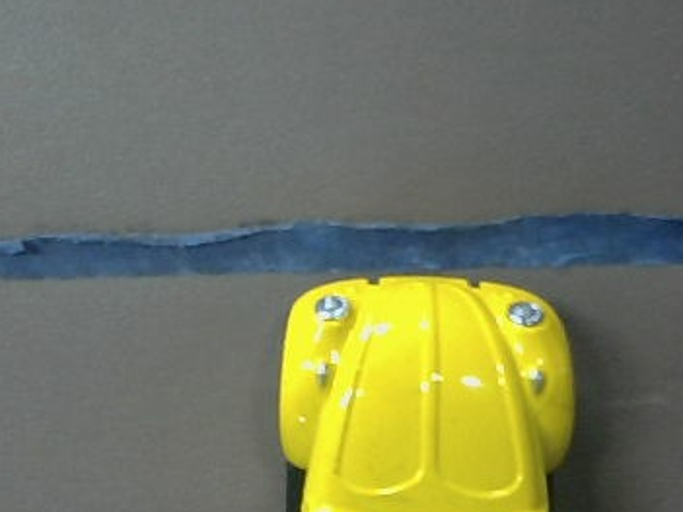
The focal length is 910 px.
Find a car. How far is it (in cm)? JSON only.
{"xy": [427, 400], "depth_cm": 12.6}
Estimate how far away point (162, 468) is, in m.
0.16
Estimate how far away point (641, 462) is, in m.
0.16
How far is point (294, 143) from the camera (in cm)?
16.4
